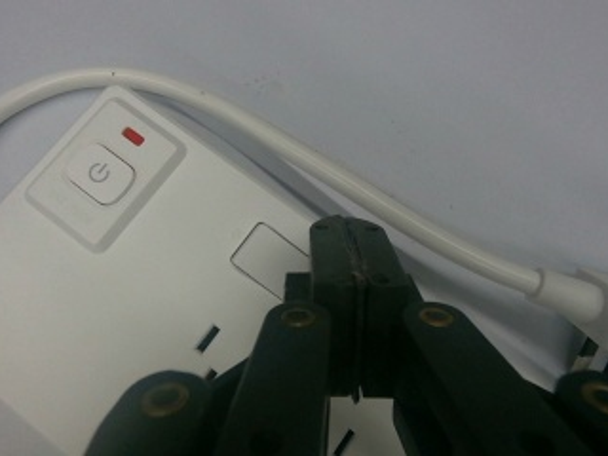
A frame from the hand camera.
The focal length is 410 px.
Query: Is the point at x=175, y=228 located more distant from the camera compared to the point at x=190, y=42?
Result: No
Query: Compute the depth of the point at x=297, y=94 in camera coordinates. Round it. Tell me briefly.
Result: Estimated at 15 centimetres.
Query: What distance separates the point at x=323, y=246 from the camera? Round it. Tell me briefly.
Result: It's about 9 centimetres away.
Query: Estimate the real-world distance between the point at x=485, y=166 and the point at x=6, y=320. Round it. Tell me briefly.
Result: Close to 15 centimetres.
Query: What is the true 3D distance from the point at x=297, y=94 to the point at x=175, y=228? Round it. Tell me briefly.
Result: Looks like 7 centimetres.
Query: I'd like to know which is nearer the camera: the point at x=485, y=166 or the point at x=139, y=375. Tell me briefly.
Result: Pretty sure it's the point at x=139, y=375.
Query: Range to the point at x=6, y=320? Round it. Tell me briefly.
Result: Somewhere near 11 centimetres.
